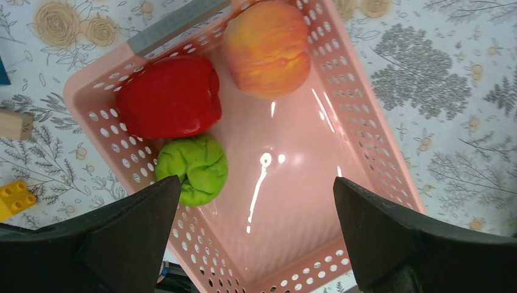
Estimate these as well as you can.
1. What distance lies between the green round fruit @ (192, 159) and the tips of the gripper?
about 0.096 m
